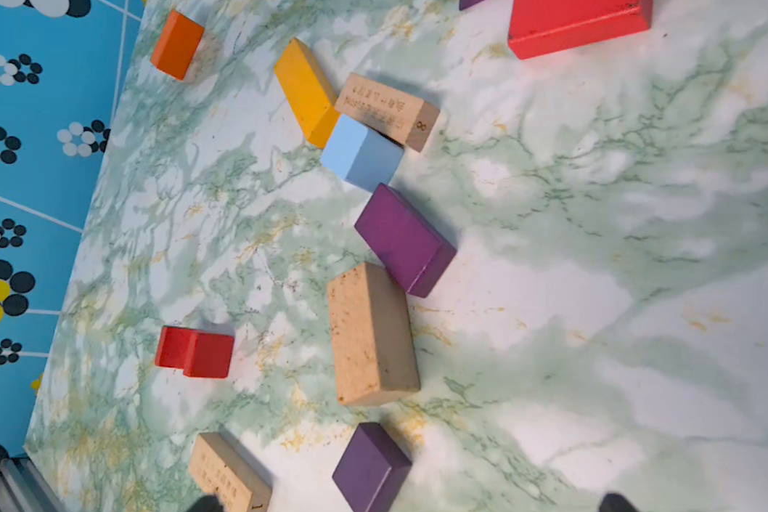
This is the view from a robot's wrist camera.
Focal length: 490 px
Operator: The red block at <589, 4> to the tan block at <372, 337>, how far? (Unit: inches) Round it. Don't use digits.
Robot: Six inches
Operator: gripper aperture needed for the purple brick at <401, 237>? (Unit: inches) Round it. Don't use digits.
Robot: One inch
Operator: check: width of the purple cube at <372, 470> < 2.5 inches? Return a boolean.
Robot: True
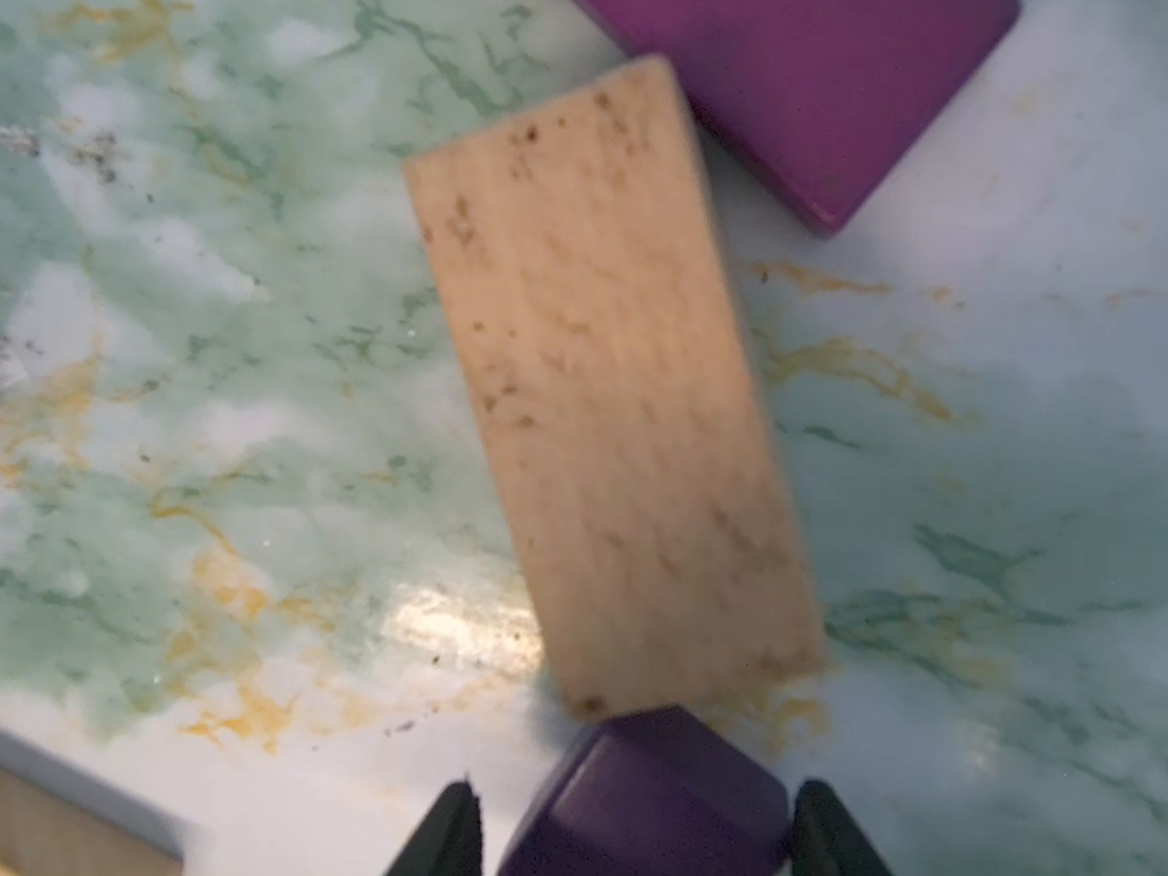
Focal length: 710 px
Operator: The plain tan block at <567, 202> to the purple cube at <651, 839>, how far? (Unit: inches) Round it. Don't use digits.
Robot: Three inches
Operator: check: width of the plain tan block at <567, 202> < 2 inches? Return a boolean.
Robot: True
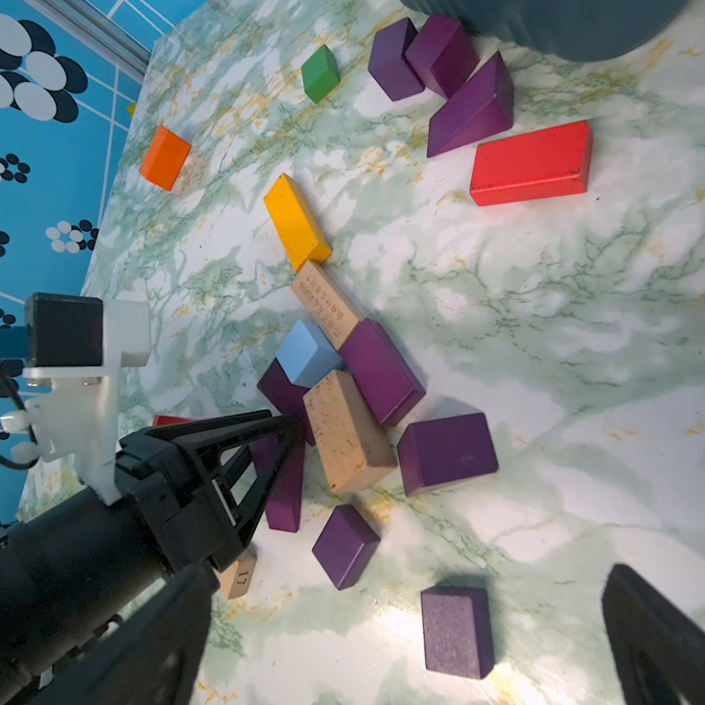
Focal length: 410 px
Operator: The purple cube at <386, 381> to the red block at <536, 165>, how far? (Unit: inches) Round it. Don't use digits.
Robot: Five inches
